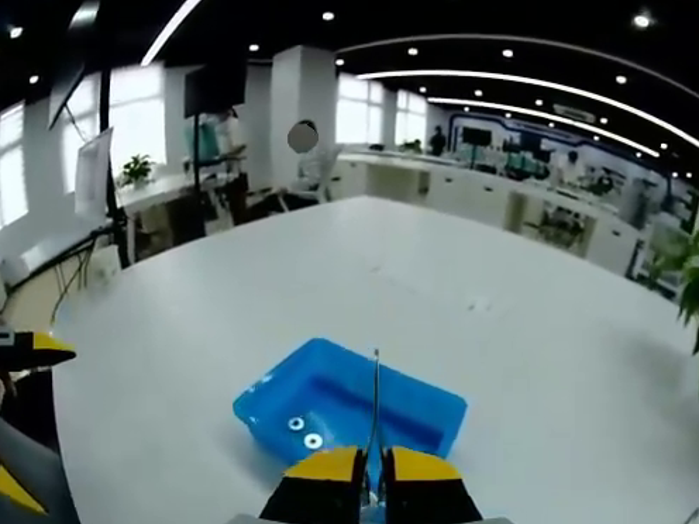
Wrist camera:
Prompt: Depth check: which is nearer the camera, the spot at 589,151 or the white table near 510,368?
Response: The white table near 510,368.

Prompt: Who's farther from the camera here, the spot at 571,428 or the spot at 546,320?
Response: The spot at 546,320.

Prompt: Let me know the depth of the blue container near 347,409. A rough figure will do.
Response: 11 in.

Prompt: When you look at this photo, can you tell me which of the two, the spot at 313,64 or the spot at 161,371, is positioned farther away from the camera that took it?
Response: The spot at 313,64.

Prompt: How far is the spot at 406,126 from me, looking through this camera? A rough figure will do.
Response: 231 in.

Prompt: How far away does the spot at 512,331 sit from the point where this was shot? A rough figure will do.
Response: 16 in.

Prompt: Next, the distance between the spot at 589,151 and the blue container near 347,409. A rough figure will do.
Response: 248 in.

